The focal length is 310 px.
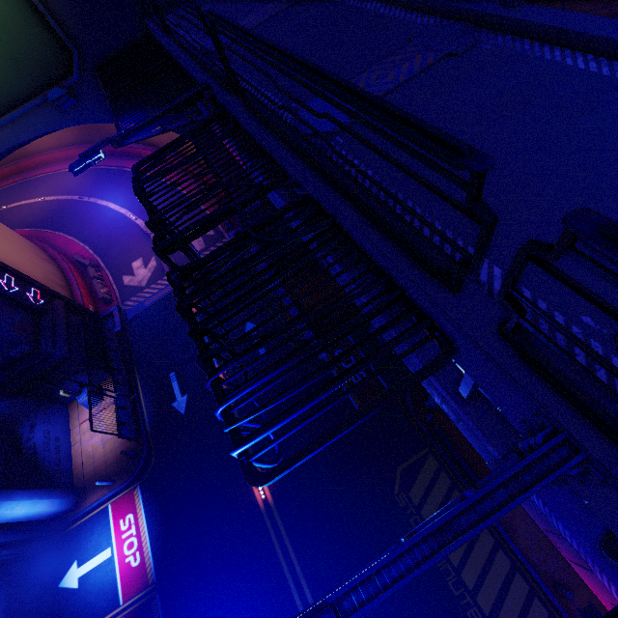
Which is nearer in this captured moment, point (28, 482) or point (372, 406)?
point (372, 406)

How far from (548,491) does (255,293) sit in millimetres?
4335

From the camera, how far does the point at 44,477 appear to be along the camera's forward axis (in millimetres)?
15969

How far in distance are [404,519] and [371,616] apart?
3.44 meters

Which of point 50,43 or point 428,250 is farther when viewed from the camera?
point 50,43

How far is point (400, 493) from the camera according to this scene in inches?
512

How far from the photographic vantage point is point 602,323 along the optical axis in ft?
7.66

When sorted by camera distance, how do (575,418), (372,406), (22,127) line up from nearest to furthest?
(575,418)
(372,406)
(22,127)

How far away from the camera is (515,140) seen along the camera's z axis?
3430 millimetres

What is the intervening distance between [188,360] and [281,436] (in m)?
18.0

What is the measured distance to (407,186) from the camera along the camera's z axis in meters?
3.54

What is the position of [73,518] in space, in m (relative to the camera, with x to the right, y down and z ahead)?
(-12.32, 10.95, 16.19)

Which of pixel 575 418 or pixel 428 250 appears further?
pixel 428 250

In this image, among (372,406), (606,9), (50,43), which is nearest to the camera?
(372,406)

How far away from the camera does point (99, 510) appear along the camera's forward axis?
16203 millimetres

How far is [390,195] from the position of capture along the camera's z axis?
8.60ft

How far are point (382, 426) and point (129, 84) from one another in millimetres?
15549

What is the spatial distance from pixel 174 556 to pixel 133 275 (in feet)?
62.8

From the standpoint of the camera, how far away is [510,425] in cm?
423

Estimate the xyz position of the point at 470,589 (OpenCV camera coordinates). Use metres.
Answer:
(5.80, 10.06, 11.08)

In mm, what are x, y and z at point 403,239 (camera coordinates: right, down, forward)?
(888, -651, 2914)

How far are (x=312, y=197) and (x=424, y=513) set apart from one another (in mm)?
13608

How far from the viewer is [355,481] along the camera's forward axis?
13.7 m
